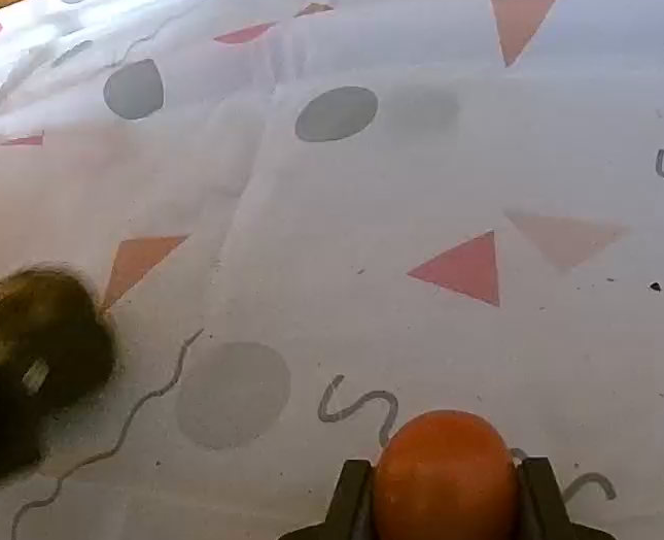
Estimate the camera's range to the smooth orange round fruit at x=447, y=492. about 4.0 in
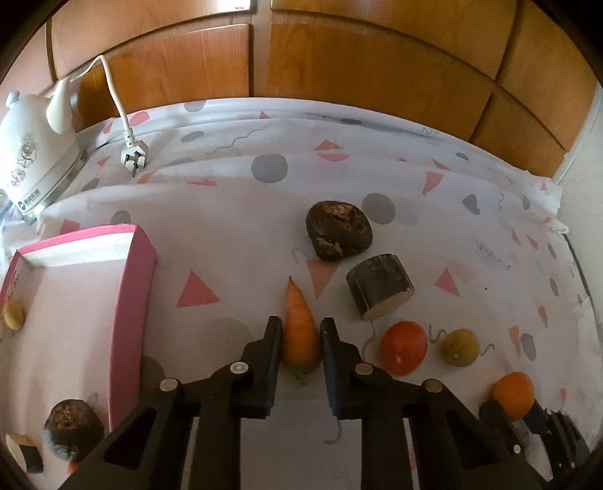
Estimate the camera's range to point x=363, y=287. about 4.7 in
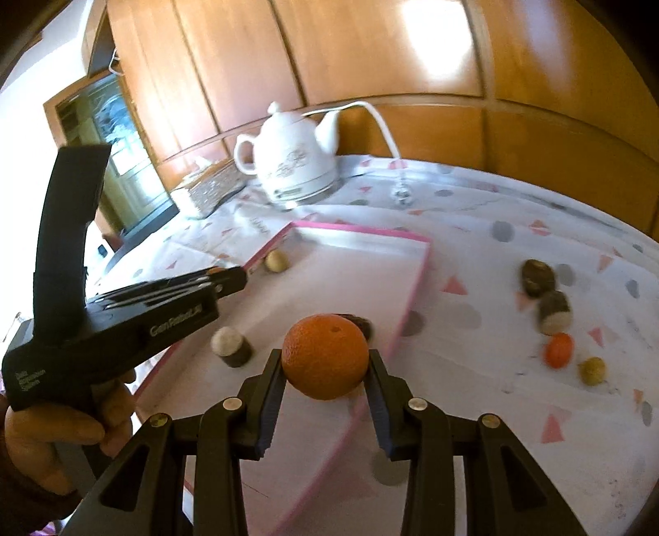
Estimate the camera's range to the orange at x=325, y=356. about 3.8 in
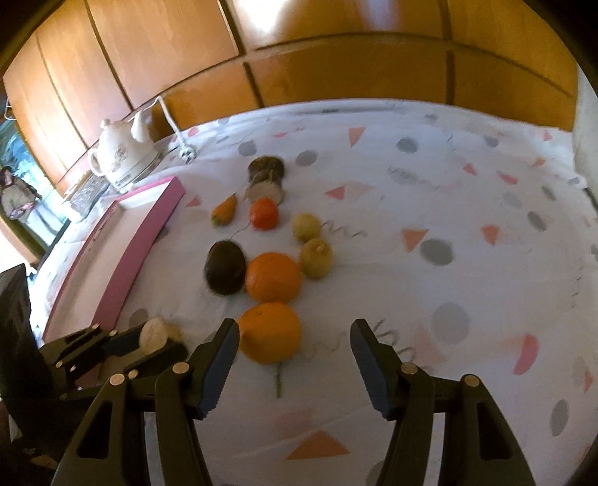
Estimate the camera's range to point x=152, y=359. about 4.9 in
